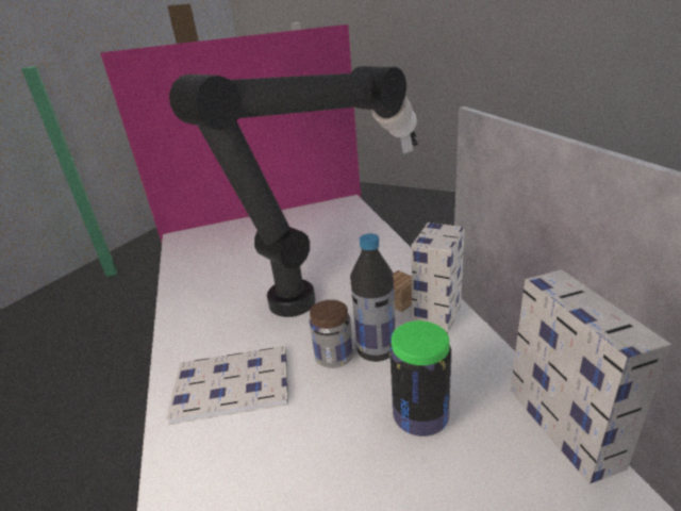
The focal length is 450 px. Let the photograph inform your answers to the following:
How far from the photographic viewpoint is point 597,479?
529 mm

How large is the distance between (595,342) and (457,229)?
1.097 feet

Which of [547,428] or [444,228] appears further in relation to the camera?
[444,228]

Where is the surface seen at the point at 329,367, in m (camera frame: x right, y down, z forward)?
(-0.018, 0.184, 0.730)

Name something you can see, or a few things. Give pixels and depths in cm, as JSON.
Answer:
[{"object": "box", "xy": [585, 373], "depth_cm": 49.3}, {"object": "jar", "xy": [331, 333], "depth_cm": 69.4}, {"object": "book", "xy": [229, 385], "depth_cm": 70.6}]

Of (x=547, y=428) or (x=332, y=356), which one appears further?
(x=332, y=356)

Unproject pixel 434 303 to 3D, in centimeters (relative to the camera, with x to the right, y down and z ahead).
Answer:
(16.2, 8.3, 76.7)

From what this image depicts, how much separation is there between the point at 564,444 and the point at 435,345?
206mm

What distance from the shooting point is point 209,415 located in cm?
66.9

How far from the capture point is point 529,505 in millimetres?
514

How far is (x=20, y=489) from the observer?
1437 mm

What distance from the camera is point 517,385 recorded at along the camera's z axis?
0.64 m

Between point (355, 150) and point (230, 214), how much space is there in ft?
1.36

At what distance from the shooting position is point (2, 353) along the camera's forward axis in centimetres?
206.4

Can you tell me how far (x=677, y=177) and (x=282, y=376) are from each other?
2.484ft

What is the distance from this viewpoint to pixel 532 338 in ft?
1.89

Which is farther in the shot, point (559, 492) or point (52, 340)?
point (52, 340)

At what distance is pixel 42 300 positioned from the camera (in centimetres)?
244.7
